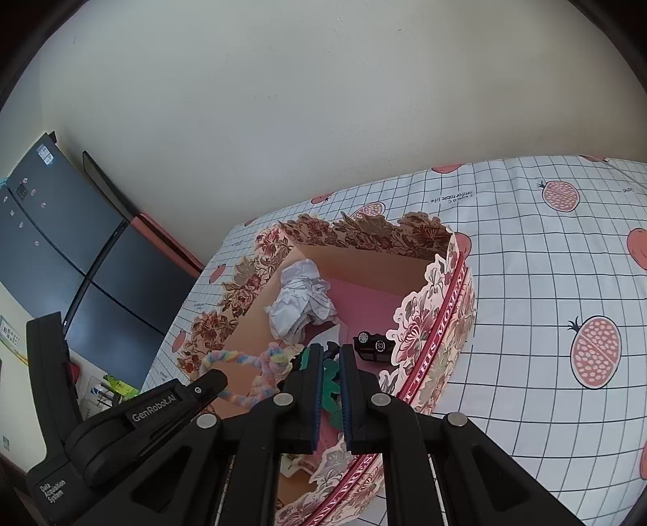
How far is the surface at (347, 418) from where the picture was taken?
7.4 cm
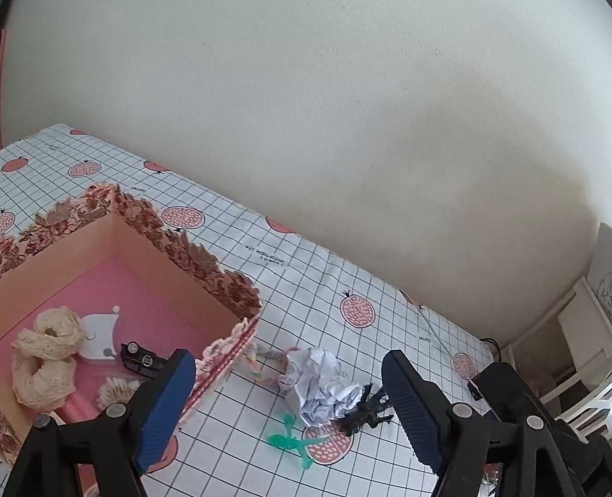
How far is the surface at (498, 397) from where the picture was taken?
8.9 cm
